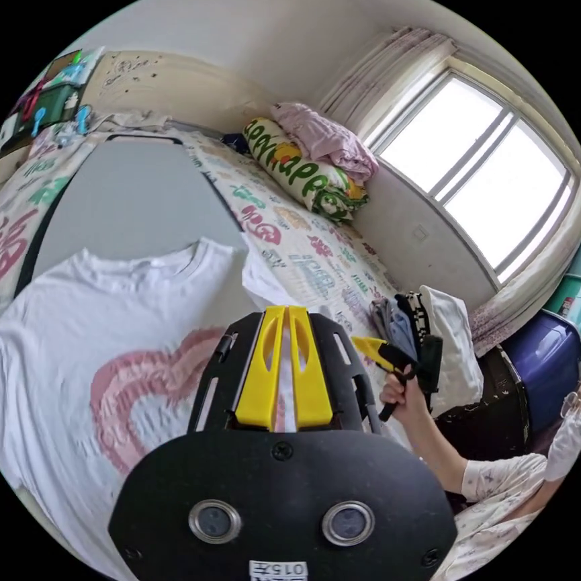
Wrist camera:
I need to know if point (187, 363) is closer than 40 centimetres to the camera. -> yes
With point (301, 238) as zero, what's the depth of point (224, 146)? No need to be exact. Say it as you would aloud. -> sixty centimetres
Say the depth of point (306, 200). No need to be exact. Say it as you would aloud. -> one hundred thirty-four centimetres
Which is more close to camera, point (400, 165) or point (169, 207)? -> point (169, 207)
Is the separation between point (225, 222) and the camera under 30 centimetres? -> no
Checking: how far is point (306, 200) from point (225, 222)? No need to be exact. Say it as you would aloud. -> ninety-two centimetres
